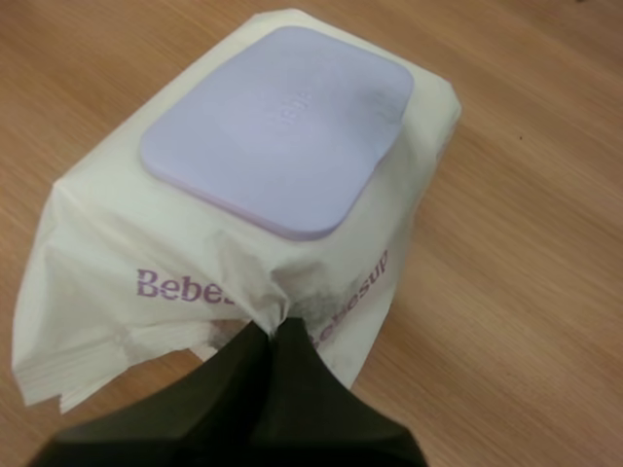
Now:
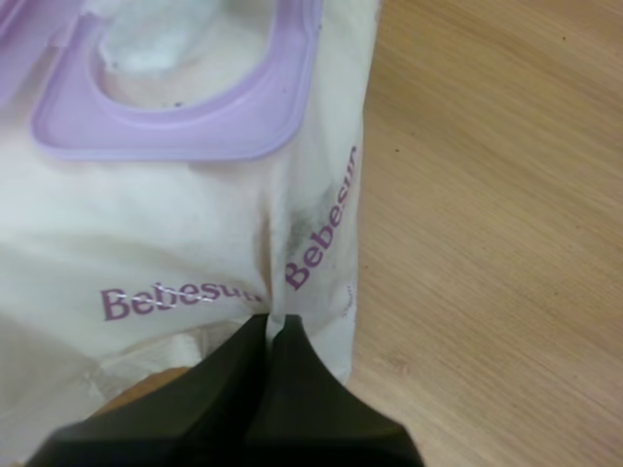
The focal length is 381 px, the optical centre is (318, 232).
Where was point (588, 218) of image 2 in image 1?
[537, 303]
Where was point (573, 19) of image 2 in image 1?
[527, 123]
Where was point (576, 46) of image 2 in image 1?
[530, 146]
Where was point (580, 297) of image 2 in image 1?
[529, 378]
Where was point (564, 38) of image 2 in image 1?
[520, 138]
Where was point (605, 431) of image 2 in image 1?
out of view
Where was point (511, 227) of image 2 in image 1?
[470, 309]
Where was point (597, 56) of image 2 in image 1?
[546, 157]
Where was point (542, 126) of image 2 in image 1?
[500, 217]
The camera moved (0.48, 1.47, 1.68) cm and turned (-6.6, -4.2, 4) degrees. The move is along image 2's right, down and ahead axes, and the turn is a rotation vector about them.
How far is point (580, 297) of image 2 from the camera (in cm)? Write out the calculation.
Same point in image 1: (529, 378)
Lens distortion: small
With the camera's turn undone = (529, 378) rotated by (6.6, 4.2, -4) degrees = (567, 319)
Disparity in y = 319 - 297 = 22 px
Pixels from centre = 319 - 232 = 87 px
Depth = (focal length · move down - pixels from centre · move ahead) / disparity = (381 · 1.47 - 87 · 1.68) / 22 = (560.07 - 146.16) / 22 = 413.91 / 22 = 18.8 cm
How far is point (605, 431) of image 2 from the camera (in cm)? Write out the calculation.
Same point in image 1: out of view, so can't triangulate
Depth ≈ 15.5 cm
